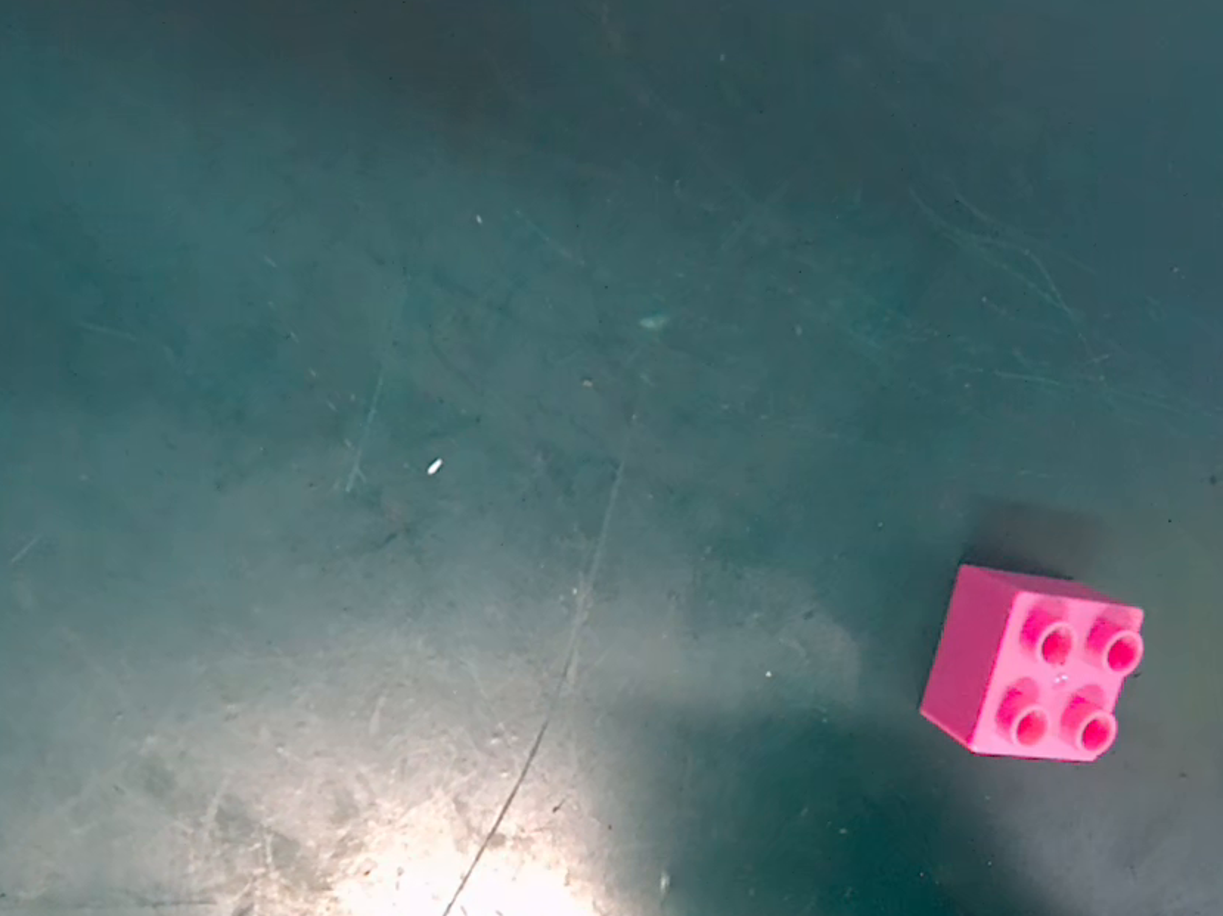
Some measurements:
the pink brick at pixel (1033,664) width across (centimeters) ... 4
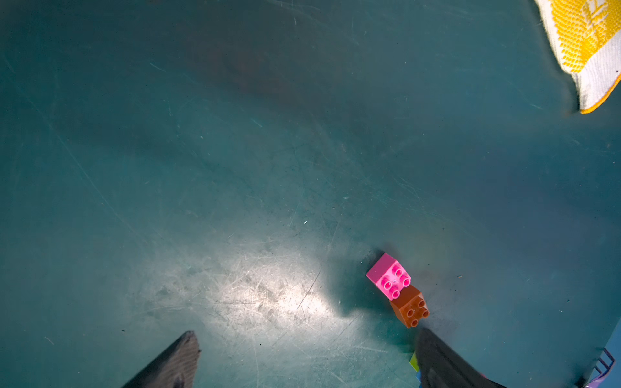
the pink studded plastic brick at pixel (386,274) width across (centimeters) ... 4
